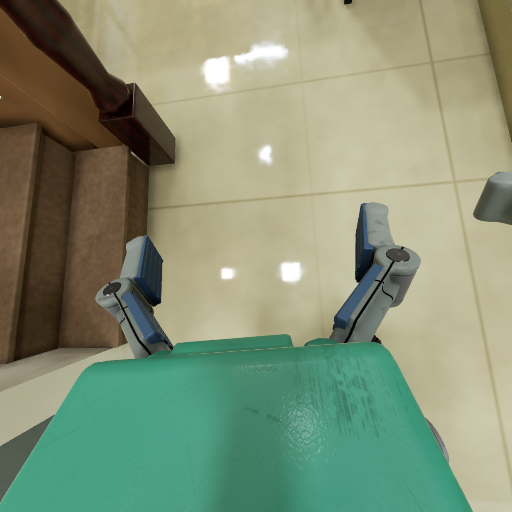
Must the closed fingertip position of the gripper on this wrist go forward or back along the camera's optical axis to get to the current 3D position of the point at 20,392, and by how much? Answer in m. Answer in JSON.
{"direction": "forward", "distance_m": 0.368}

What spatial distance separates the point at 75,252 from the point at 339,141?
1273mm

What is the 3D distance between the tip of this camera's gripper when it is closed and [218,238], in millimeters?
841

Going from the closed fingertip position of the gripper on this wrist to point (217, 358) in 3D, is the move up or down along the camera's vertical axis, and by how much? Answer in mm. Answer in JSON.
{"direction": "down", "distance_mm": 36}

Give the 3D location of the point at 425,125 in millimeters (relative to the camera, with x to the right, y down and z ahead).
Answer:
(765, -589, 900)

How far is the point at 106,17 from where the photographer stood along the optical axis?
122.4cm

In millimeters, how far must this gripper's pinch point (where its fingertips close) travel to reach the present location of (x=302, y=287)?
786

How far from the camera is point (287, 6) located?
1.07 m

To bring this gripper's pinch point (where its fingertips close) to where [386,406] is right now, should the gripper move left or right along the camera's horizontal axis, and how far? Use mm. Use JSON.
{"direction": "right", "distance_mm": 24}

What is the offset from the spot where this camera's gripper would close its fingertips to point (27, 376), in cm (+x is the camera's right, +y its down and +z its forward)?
(-61.4, 33.9, 41.2)

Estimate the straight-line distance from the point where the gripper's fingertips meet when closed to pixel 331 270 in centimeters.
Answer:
81.3

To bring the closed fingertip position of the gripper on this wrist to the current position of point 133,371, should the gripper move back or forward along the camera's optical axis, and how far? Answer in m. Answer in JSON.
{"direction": "back", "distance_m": 0.082}

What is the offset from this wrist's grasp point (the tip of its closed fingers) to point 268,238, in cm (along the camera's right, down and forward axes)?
(6.0, -6.7, 79.1)

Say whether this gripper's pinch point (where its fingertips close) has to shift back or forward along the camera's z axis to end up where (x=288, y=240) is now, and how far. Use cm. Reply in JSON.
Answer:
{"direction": "forward", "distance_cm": 77.9}

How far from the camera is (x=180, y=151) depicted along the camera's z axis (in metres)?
1.03

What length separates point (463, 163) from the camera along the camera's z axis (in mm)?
859

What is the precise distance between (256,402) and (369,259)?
0.07 m

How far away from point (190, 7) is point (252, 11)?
0.38m

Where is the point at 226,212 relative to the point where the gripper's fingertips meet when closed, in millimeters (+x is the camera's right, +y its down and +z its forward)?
(-139, -196, 833)

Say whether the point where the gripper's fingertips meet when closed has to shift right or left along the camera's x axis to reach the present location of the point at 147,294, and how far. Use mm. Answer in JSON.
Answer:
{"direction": "left", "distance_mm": 53}
